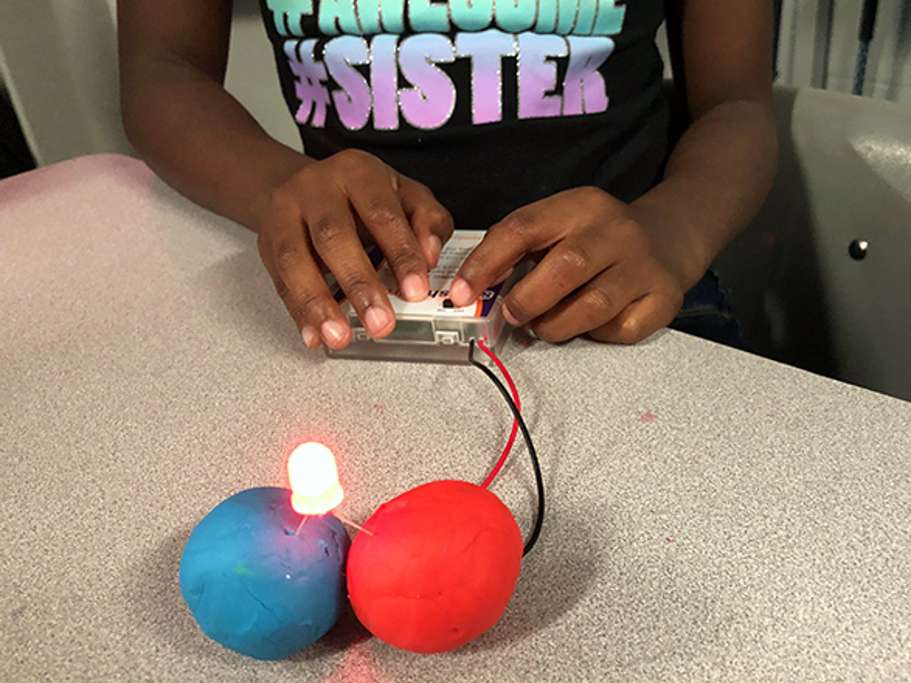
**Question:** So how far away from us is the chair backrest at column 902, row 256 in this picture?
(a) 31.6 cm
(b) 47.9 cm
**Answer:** (b) 47.9 cm

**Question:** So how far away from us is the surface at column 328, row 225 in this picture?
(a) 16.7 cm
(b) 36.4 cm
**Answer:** (b) 36.4 cm

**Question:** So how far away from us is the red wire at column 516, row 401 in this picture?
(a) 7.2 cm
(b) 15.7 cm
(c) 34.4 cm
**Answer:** (c) 34.4 cm

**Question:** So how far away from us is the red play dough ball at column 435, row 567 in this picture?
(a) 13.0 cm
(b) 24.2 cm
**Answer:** (b) 24.2 cm

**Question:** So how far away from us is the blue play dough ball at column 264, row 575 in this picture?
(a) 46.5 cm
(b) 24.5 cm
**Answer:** (b) 24.5 cm

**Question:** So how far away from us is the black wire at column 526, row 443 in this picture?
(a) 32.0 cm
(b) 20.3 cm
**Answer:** (a) 32.0 cm

